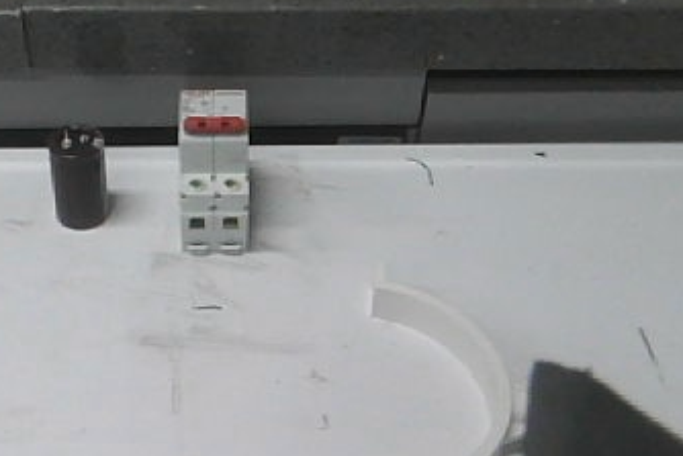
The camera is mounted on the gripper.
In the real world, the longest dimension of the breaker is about 3.3 in.
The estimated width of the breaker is 1.4 in.
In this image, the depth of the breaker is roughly 20.1 in.
